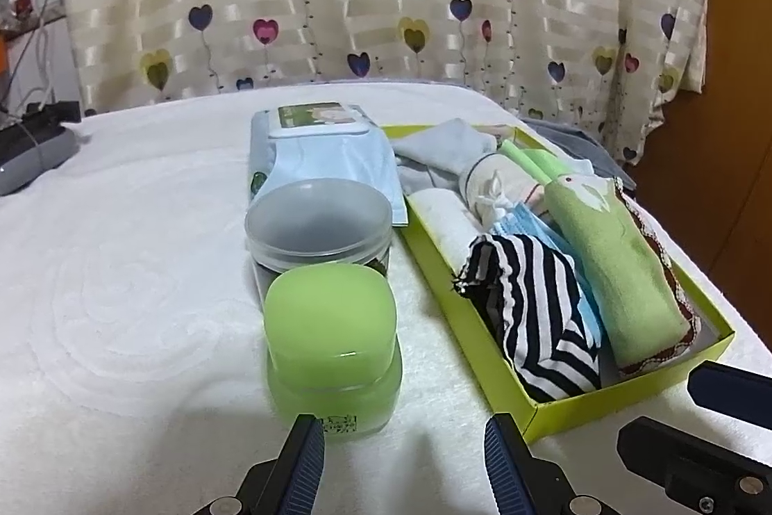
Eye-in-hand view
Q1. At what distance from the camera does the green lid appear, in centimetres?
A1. 14.7 centimeters

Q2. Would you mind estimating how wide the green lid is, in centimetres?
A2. 4.5 centimeters

